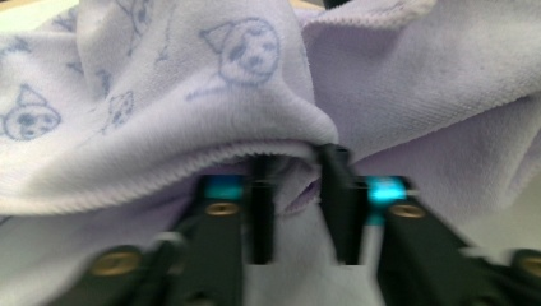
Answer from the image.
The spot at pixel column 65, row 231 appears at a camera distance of 107 millimeters.
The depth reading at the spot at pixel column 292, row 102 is 86 millimeters.
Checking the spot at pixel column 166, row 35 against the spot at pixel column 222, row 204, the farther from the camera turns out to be the spot at pixel column 166, row 35.
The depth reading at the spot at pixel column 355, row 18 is 101 millimeters.
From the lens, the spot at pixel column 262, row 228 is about 83 millimeters away.
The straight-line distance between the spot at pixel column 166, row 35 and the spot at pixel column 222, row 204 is 64 millimeters.
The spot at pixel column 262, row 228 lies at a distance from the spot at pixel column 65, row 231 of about 81 millimeters.
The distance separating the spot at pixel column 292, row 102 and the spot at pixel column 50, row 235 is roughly 109 millimeters.
